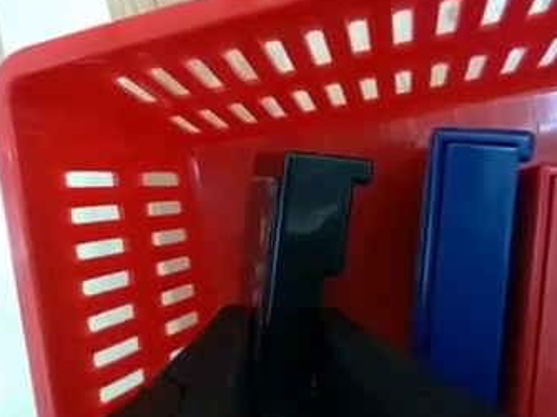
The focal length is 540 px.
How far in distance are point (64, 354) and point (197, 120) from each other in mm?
59

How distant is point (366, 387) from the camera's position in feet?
0.24

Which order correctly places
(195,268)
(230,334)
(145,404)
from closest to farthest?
(145,404) → (230,334) → (195,268)

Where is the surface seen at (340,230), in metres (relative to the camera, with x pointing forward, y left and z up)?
(0.095, -0.010, -0.004)

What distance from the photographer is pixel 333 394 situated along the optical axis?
89mm

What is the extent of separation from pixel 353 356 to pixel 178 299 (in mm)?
66

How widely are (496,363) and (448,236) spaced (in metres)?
0.02

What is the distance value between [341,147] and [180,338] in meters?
0.06

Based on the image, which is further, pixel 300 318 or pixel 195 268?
pixel 195 268

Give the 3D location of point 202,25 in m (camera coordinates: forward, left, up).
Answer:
(0.083, 0.012, 0.027)

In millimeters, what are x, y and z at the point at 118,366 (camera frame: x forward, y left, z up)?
(109, 33, -33)

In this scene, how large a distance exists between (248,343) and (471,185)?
46 millimetres

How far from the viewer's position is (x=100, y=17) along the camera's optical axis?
0.15 m

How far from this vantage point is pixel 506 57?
0.11 metres

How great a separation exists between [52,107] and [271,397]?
65 millimetres

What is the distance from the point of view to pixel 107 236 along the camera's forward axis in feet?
0.36

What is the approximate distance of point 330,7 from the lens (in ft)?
0.27

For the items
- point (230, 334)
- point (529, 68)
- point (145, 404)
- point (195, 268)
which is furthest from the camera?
point (195, 268)

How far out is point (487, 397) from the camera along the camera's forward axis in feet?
0.30

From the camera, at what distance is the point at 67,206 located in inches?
3.92

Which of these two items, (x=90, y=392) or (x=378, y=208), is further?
(x=378, y=208)

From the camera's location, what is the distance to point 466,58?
0.11 m

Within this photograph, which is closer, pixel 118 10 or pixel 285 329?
pixel 285 329
